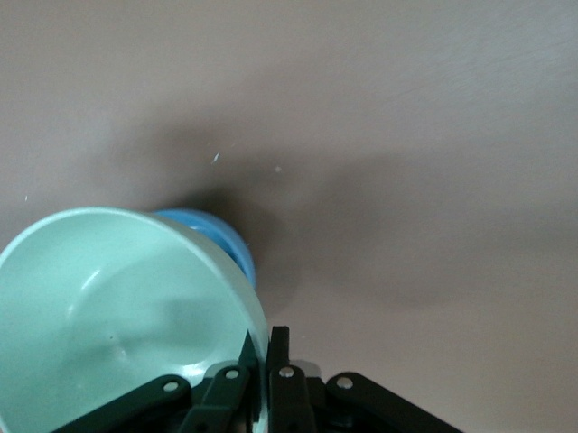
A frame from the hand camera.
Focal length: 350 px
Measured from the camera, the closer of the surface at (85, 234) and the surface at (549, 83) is the surface at (85, 234).
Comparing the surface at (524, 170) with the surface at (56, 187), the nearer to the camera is the surface at (524, 170).
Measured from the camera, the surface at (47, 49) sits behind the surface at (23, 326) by 6 inches.
